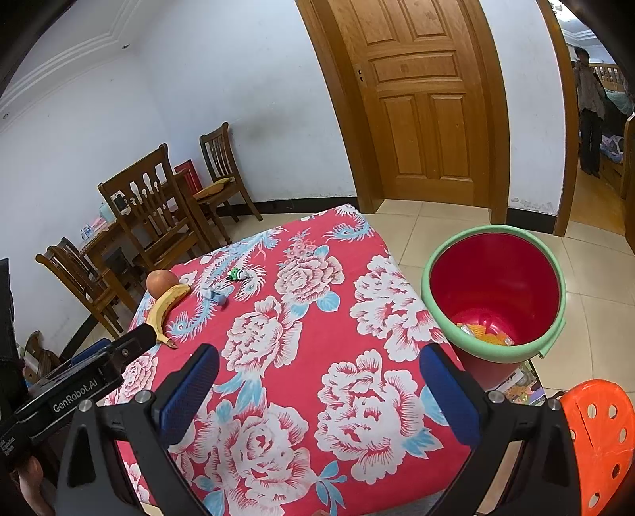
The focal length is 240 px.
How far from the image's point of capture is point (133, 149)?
5.790 ft

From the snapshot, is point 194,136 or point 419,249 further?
point 194,136

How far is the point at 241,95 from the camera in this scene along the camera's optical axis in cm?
136.4

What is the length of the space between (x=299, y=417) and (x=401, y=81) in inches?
63.77

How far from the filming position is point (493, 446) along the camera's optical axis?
0.138ft

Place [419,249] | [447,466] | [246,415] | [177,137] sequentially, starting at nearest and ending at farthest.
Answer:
[447,466], [246,415], [419,249], [177,137]

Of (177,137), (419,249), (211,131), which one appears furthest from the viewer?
(177,137)

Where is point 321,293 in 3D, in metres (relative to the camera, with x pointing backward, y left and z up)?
(-0.348, -0.004, -0.026)

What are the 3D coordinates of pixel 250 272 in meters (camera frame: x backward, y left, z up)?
(-0.445, 0.128, 0.007)

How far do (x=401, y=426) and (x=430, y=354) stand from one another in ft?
0.439

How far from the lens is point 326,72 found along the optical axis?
102.3 cm

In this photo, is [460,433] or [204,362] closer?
[460,433]

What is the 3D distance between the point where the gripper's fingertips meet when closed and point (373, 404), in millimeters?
129

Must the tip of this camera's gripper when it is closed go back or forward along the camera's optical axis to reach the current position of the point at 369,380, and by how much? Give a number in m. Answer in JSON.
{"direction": "forward", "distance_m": 0.100}

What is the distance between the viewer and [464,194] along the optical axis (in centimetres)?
133.4

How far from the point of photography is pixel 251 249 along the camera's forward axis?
0.511 m

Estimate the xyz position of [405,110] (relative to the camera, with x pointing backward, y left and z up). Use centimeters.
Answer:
(-116.8, -53.4, 101.3)

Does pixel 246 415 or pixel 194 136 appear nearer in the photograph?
pixel 246 415

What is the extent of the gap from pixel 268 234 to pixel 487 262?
472mm

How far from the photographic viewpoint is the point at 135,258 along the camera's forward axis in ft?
4.084

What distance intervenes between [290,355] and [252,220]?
79.77 inches

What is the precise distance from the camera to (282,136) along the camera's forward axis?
1503 millimetres

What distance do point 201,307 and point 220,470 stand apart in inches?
11.49

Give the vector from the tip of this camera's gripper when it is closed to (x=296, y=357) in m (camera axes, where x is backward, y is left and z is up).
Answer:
(-0.147, 0.027, -0.059)

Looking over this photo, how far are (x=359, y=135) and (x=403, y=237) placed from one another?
68.5cm

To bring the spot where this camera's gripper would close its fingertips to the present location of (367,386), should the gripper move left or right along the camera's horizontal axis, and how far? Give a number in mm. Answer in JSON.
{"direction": "right", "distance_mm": 49}

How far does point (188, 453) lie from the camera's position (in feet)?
0.650
